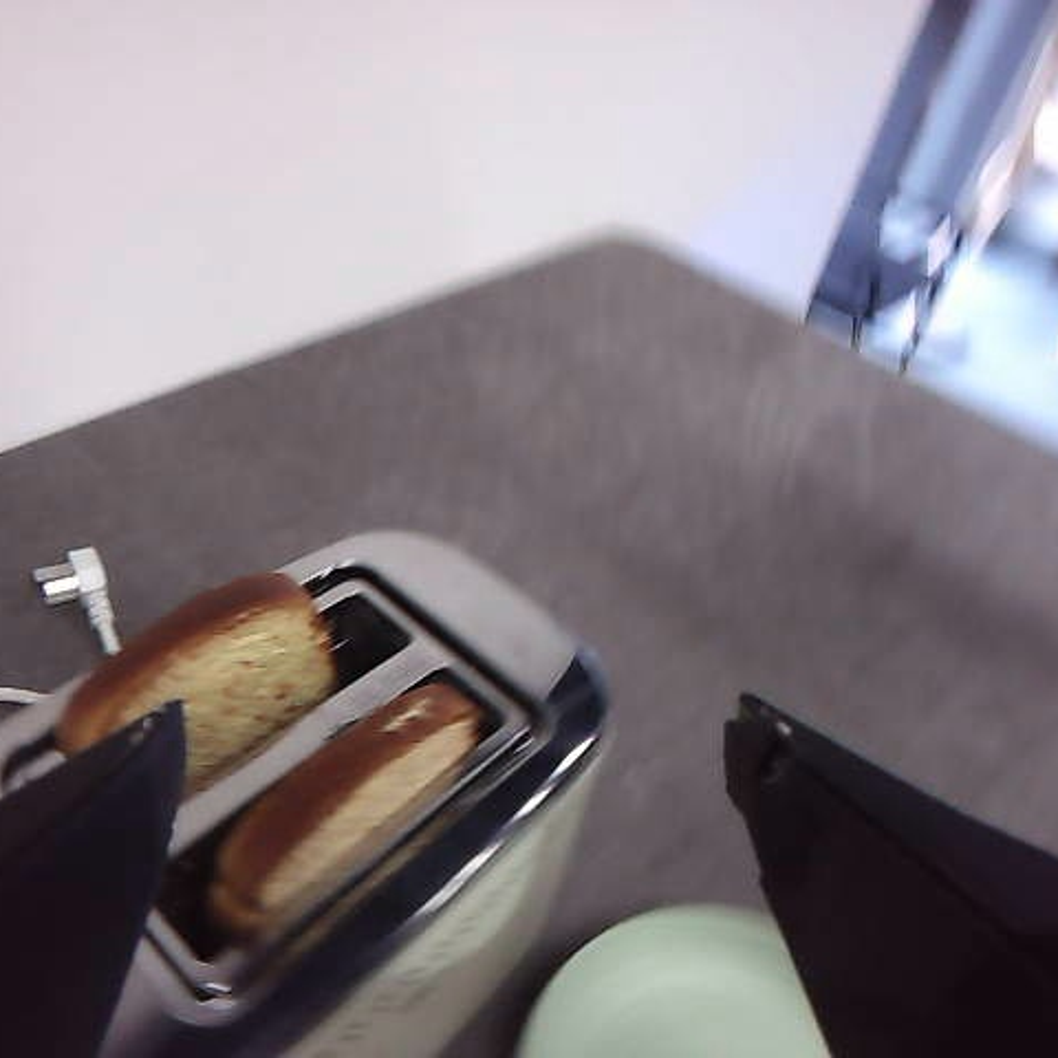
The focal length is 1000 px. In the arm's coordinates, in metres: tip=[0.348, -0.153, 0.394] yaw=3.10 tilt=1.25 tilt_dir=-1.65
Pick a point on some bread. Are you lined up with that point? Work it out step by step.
Bread: pixel (333, 810)
Going straight down, the gripper lands: below the picture
Offset right in the picture ≈ -0.025 m
Offset up in the picture ≈ 0.113 m
Picture right, in the arm's axes = (cos(yaw), sin(yaw)) = (cos(3.10), sin(3.10)) = (-0.999, 0.042)
Picture up, in the arm's axes = (-sin(yaw), cos(yaw)) = (-0.042, -0.999)
Move = offset right × picture right + offset up × picture up = -0.025 × (-0.999, 0.042) + 0.113 × (-0.042, -0.999) = (0.020, -0.114) m
Target = tip + move = (0.348, -0.153) + (0.020, -0.114) = (0.368, -0.267) m
Distance to move = √(0.020² + (-0.114)²) = 0.116 m
Lined up (within 0.02 m)? 0.116 ≥ 0.02, so no
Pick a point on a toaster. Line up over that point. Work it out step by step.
Toaster: pixel (382, 968)
Going straight down, the gripper lands: below the picture
Offset right in the picture ≈ -0.005 m
Offset up in the picture ≈ 0.073 m
Picture right, in the arm's axes = (cos(yaw), sin(yaw)) = (cos(3.10), sin(3.10)) = (-0.999, 0.042)
Picture up, in the arm's axes = (-sin(yaw), cos(yaw)) = (-0.042, -0.999)
Move = offset right × picture right + offset up × picture up = -0.005 × (-0.999, 0.042) + 0.073 × (-0.042, -0.999) = (0.002, -0.073) m
Target = tip + move = (0.348, -0.153) + (0.002, -0.073) = (0.350, -0.226) m
Distance to move = √(0.002² + (-0.073)²) = 0.073 m
Already lined up (within 0.02 m)? 0.073 ≥ 0.02, so no
